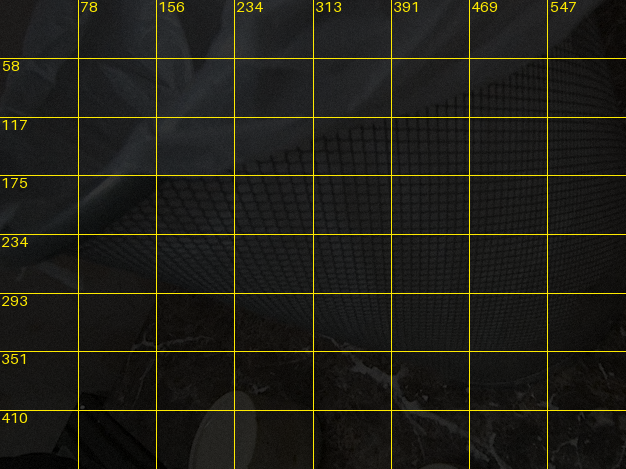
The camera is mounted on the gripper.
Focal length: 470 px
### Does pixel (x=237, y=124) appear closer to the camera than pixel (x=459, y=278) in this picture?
yes

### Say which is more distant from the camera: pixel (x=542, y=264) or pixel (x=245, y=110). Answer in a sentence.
That's pixel (x=542, y=264).

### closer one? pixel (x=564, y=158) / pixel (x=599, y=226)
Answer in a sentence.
That would be pixel (x=564, y=158).

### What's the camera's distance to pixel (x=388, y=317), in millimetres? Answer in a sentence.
I'd say 206 millimeters.

